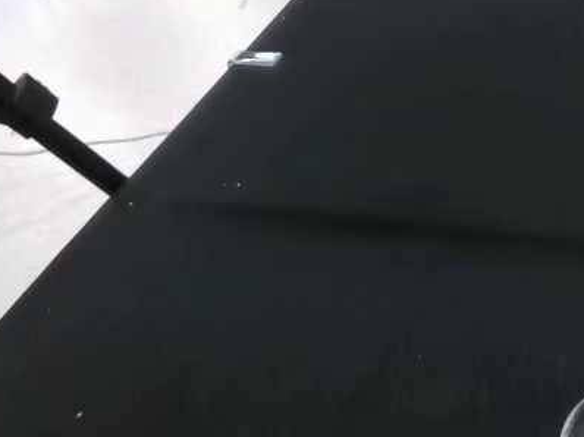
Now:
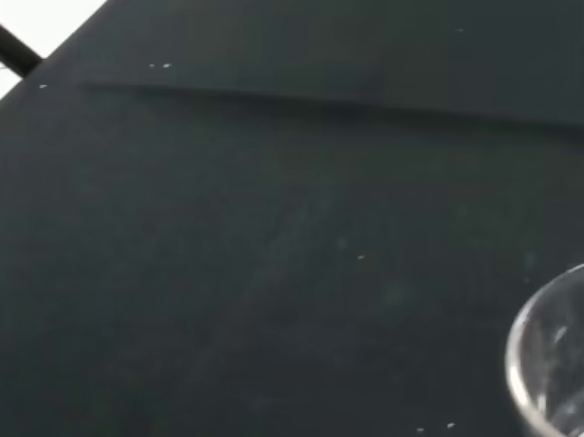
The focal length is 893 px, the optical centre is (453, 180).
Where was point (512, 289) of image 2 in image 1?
[548, 386]
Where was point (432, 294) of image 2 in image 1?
[481, 390]
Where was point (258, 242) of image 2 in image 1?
[331, 346]
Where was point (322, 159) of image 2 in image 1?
[379, 270]
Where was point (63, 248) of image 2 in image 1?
[164, 352]
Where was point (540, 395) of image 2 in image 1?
out of view
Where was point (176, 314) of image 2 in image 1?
[267, 410]
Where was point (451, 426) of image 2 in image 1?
out of view
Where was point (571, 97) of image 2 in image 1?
out of view
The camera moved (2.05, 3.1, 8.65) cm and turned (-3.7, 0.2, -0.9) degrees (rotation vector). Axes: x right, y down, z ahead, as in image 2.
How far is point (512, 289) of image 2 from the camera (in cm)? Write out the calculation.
Match in image 1: (548, 386)
Lens distortion: small
With the camera's turn undone = (548, 386) rotated by (3.7, -0.2, 0.9) degrees = (541, 327)
Parallax in y = 327 - 289 = 38 px
Pixels from centre = 327 - 180 = 147 px
Depth = (focal length · move down - pixels from centre · move ahead) / parallax = (893 · 3.1 - 147 · 8.65) / 38 = (2768.3 - 1271.55) / 38 = 1496.75 / 38 = 39.4 cm
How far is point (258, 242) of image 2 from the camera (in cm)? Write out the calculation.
Match in image 1: (331, 346)
Lens distortion: small
With the camera's turn undone = (331, 346) rotated by (3.7, -0.2, 0.9) degrees = (327, 285)
Parallax in x = 327 - 258 = 69 px
Pixels from centre = 327 - 453 = -126 px
Depth = (focal length · move right - pixels from centre · move ahead) / parallax = (893 · 2.05 - (-126) · 8.65) / 69 = (1830.65 - (-1089.9)) / 69 = 2920.55 / 69 = 42.3 cm
